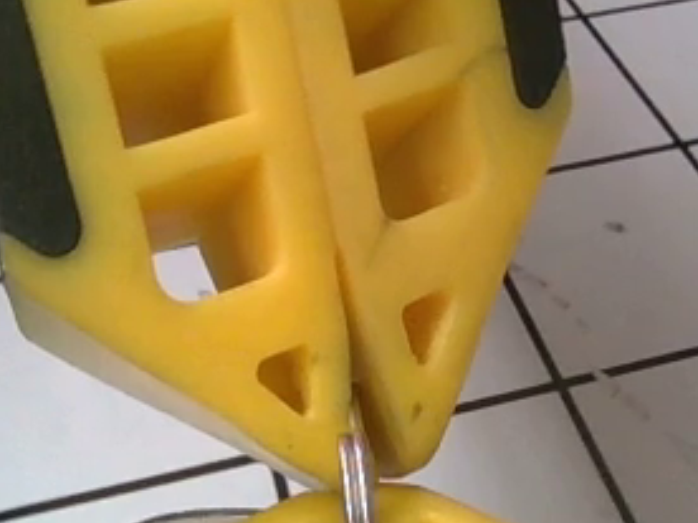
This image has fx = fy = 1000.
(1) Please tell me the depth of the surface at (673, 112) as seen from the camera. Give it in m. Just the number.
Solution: 0.441
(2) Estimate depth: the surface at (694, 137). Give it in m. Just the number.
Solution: 0.430
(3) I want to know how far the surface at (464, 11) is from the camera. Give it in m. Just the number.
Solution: 0.085
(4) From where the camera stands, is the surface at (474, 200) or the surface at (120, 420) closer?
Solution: surface at (474, 200)
